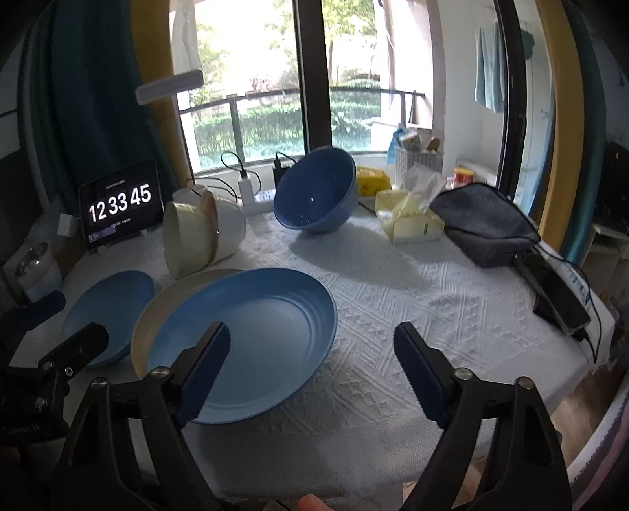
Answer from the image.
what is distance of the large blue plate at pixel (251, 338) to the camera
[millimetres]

Approx. 229 millimetres

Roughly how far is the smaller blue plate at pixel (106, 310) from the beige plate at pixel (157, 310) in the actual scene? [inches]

Approx. 5.5 inches

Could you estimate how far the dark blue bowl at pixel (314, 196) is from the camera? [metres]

Approx. 0.466 metres

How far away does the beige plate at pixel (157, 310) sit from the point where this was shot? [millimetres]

Approx. 253 millimetres

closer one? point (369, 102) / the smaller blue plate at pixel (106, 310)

The smaller blue plate at pixel (106, 310)

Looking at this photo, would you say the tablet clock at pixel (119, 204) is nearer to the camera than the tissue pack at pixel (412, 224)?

Nope

